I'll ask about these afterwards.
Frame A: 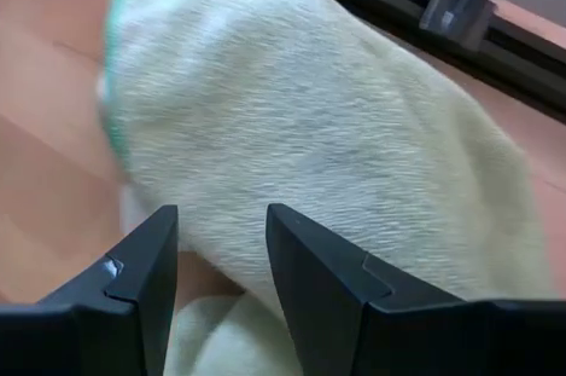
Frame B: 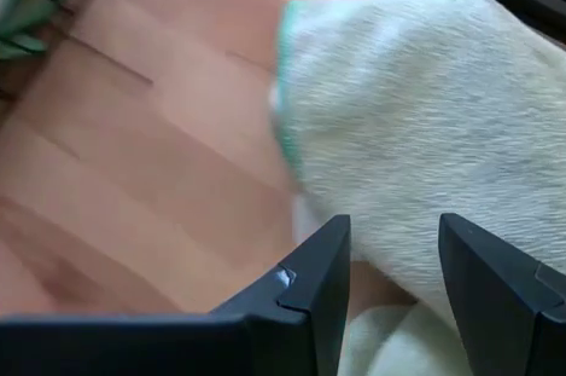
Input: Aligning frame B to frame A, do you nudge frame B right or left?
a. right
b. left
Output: b
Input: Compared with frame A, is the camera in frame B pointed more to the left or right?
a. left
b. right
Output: a
